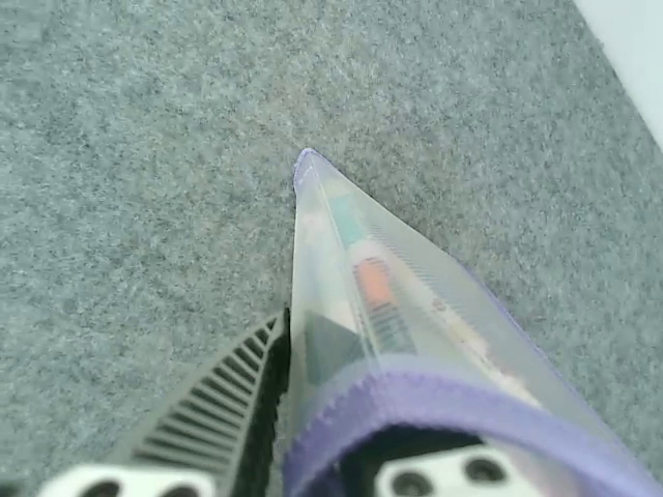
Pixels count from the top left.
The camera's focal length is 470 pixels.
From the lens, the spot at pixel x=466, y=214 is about 31.5 centimeters away.
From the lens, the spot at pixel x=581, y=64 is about 35.4 centimeters away.
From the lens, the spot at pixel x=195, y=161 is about 25.0 centimeters away.
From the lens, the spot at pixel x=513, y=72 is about 33.0 centimeters away.
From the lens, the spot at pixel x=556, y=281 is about 34.4 centimeters away.
